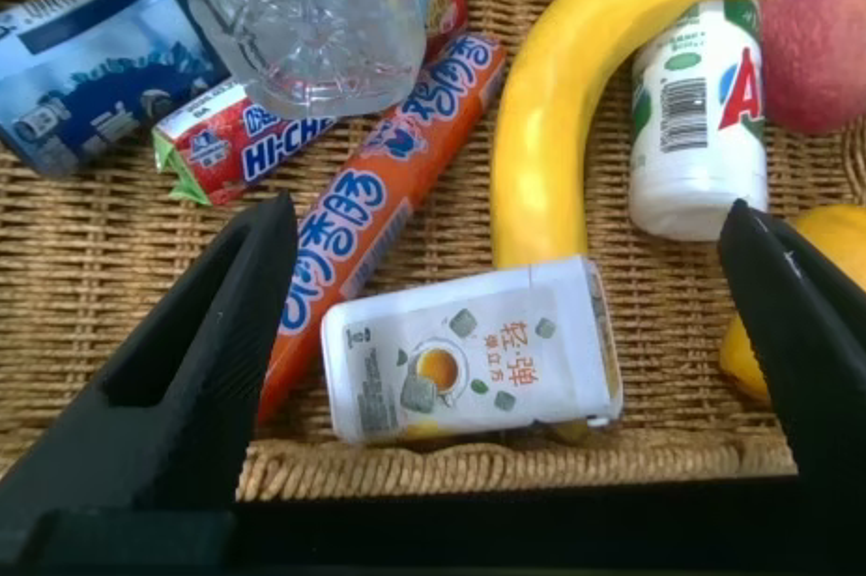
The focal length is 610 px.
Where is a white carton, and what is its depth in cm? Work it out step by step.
Pixel: (468, 356)
Edges: (327, 386), (607, 338)
Size in the image = √((607 − 327)² + (386 − 338)²) = 284 px
Physical size ≈ 7.9 cm
Distance = focal length × physical size ÷ size in the image = 610 × 7.9 ÷ 284 = 17.0 cm
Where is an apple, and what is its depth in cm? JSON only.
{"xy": [835, 17], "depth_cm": 24.1}
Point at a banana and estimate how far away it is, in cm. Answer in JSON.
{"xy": [552, 111], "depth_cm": 21.4}
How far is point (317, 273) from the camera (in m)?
0.188
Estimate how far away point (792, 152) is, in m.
0.295
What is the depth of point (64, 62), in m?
0.172
